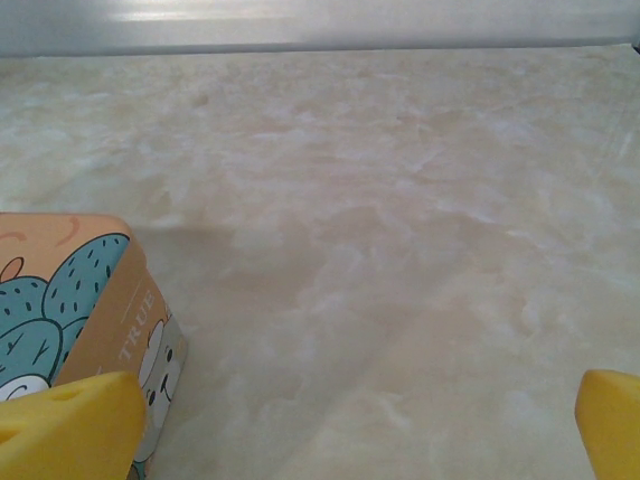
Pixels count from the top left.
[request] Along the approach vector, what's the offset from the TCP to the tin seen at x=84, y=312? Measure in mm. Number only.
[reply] 29
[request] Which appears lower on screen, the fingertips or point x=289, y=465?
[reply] point x=289, y=465
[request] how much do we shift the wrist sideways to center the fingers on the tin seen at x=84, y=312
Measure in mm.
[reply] 76 left
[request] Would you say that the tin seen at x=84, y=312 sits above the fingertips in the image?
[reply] yes
